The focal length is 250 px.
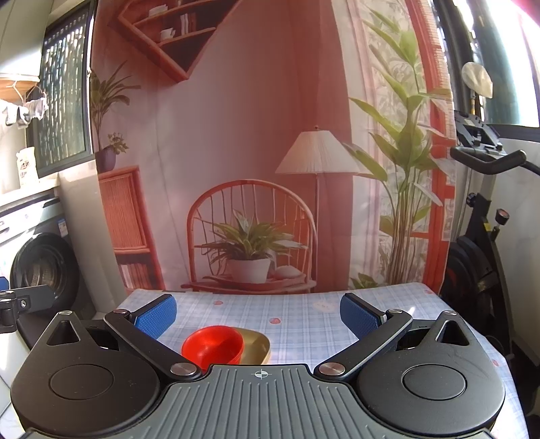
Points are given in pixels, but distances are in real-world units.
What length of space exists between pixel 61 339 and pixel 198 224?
0.735 m

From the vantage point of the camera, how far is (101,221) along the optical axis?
4.115 ft

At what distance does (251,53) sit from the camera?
1.933ft

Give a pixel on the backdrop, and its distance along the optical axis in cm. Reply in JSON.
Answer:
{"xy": [243, 135], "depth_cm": 67.9}

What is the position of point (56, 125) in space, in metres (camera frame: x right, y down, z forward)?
(-1.542, -0.842, 1.328)

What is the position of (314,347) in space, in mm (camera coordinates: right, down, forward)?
(120, 240, 494)

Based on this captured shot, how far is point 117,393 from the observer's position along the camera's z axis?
4.3 cm

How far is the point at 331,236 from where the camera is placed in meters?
0.765

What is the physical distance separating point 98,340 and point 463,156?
30.72 inches

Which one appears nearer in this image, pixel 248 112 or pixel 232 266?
pixel 248 112

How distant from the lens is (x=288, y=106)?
2.091ft

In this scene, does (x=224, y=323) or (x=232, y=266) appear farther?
(x=232, y=266)

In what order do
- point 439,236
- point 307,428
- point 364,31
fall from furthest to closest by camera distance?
point 439,236 > point 364,31 > point 307,428

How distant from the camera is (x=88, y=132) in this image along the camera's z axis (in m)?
1.193

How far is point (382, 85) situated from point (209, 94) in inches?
20.21

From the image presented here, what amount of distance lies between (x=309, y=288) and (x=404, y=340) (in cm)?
78.3

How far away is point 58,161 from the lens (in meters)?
1.284

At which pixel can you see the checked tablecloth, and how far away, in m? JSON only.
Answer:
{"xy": [304, 321], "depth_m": 0.589}

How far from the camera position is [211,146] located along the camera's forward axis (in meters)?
0.699

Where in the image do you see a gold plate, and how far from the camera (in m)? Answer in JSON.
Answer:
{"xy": [258, 345], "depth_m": 0.484}
